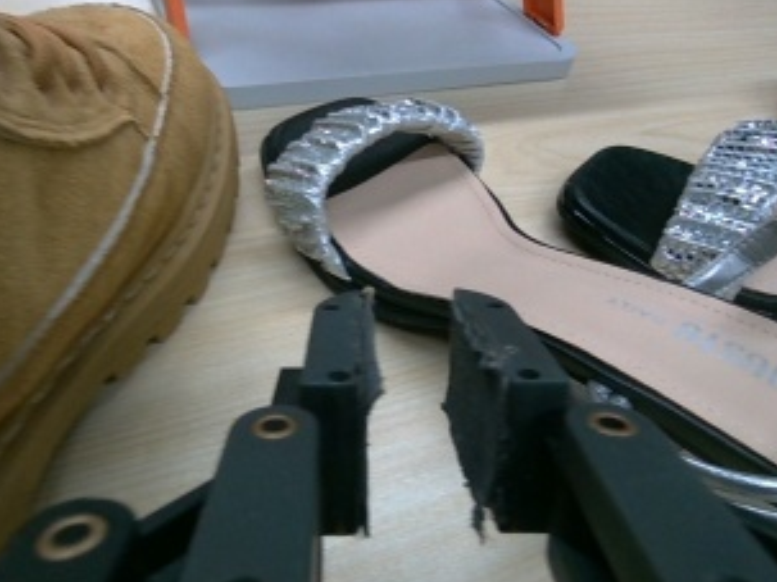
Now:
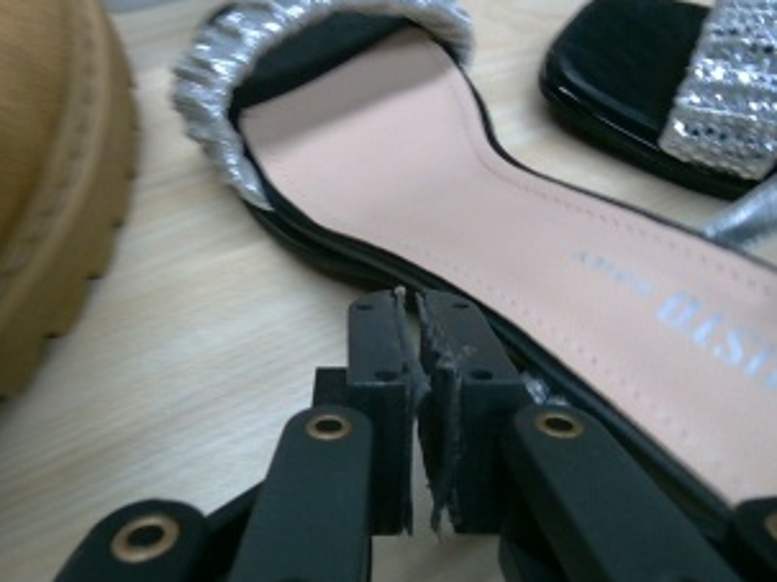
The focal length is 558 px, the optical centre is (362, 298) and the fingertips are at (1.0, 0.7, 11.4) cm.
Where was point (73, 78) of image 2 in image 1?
[208, 152]
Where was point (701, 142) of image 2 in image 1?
[683, 264]
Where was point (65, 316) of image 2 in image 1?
[167, 326]
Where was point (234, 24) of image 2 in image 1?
[329, 139]
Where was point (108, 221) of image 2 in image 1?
[209, 261]
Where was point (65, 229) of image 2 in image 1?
[185, 257]
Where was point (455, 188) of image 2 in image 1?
[497, 261]
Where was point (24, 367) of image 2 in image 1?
[132, 358]
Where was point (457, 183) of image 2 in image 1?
[497, 257]
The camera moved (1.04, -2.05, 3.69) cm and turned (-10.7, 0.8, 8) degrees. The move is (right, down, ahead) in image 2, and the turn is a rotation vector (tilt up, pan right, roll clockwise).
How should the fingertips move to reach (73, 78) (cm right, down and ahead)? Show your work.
Match in image 1: (208, 152)
Lens distortion: small
Corrected for the turn = (208, 152) rotated by (10.7, -0.8, -8) degrees = (161, 59)
Disparity in x = 161 - 73 = 88 px
Pixels from centre = 161 - 362 = -201 px
Depth = (focal length * move right - pixels from centre * move ahead) / disparity = (558 * 1.04 - (-201) * 3.69) / 88 = (580.32 - (-741.69)) / 88 = 1322.01 / 88 = 15.0 cm
Right of the camera: about -7.9 cm
Down from the camera: about -6.0 cm
Offset = (right, down, depth) - fingertips = (-7.9, -6.0, 15.0) - (1.0, 0.7, 11.4) = (-8.9, -6.7, 3.6) cm
Between the fingers? no
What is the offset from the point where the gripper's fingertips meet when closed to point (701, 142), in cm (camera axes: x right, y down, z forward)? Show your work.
Match in image 1: (683, 264)
Lens distortion: small
Corrected for the turn = (683, 264) rotated by (10.7, -0.8, -8) degrees = (669, 112)
Disparity in x = 669 - 701 = -32 px
Pixels from centre = 669 - 362 = 307 px
Depth = (focal length * move right - pixels from centre * move ahead) / disparity = (558 * 1.04 - 307 * 3.69) / (-32) = (580.32 - 1132.83) / (-32) = -552.51 / (-32) = 17.3 cm
Right of the camera = (x - centre x) * depth / focal length = (701 - 362) * 17.3 / 558 = 10.5 cm
Down from the camera = (y - centre y) * depth / focal length = (142 - 298) * 17.3 / 558 = -4.8 cm
Offset = (right, down, depth) - fingertips = (10.5, -4.8, 17.3) - (1.0, 0.7, 11.4) = (9.5, -5.5, 5.9) cm
Between the fingers? no
